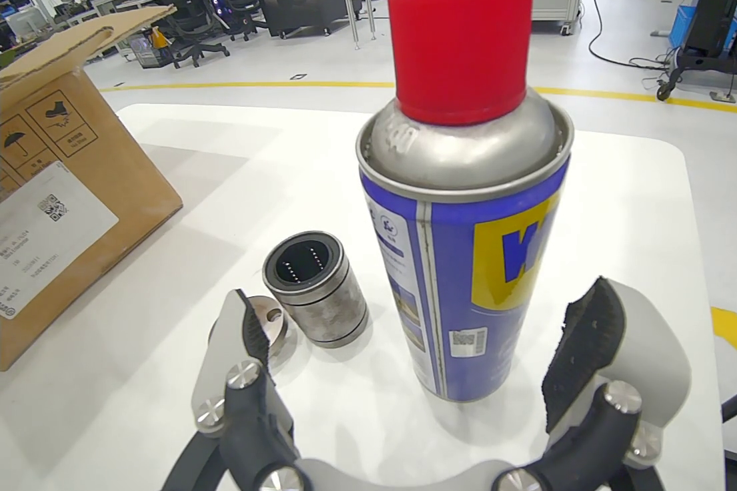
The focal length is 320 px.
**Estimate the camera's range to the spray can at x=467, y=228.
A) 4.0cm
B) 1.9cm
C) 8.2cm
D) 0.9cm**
C) 8.2cm

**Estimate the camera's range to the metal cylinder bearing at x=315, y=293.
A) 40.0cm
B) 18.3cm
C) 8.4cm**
B) 18.3cm

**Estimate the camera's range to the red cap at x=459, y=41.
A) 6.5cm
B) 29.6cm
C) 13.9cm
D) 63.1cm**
A) 6.5cm

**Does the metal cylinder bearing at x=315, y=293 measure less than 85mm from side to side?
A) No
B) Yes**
B) Yes

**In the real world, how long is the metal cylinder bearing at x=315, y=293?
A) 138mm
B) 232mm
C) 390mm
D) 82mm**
D) 82mm

